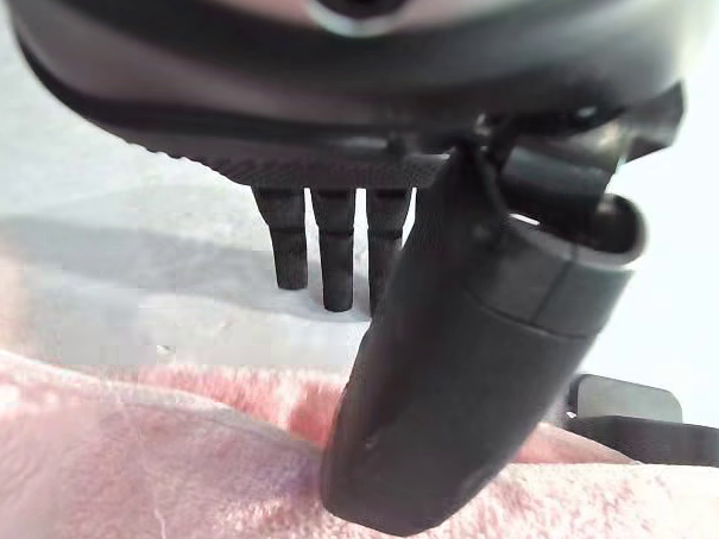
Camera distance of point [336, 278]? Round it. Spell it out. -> twenty centimetres
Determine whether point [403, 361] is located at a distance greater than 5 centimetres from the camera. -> yes
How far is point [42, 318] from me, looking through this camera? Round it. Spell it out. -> twenty centimetres
